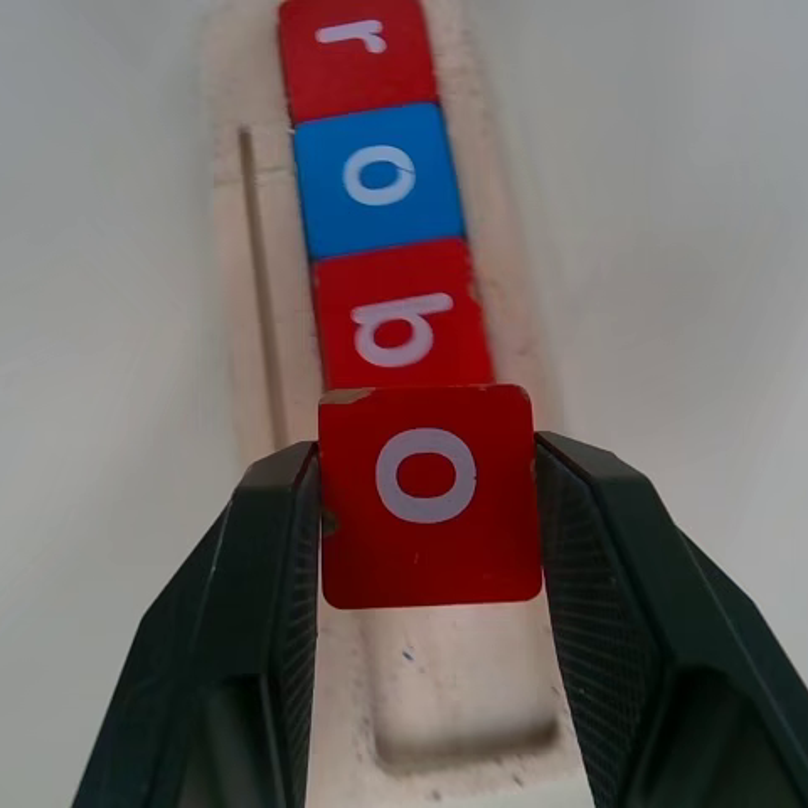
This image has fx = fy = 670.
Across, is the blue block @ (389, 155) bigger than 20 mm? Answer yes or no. Yes.
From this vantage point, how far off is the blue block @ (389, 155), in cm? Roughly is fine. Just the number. 13
